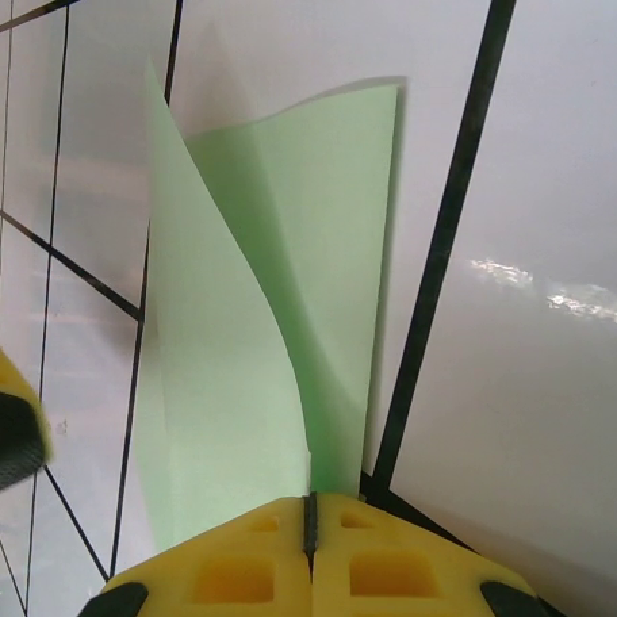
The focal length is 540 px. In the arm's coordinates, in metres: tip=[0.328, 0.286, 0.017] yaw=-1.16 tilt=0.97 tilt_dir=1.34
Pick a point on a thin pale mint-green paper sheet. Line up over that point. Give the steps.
Thin pale mint-green paper sheet: at (268, 209)
Spot straight below the gripper: (342, 518)
Gap right in the image ≈ -0.017 m
Gap up in the image ≈ 0.061 m
Image right, in the arm's axes = (cos(yaw), sin(yaw)) = (cos(-1.16), sin(-1.16)) = (0.399, -0.917)
Image up, in the arm's axes = (-sin(yaw), cos(yaw)) = (0.917, 0.399)
Move = gap right × image right + gap up × image up = -0.017 × (0.399, -0.917) + 0.061 × (0.917, 0.399) = (0.049, 0.040) m
Target = tip + move = (0.328, 0.286) + (0.049, 0.040) = (0.377, 0.326) m
Distance to move = √(0.049² + 0.040²) = 0.063 m
Lined up before the move (within 0.02 m)? 0.063 ≥ 0.02, so no
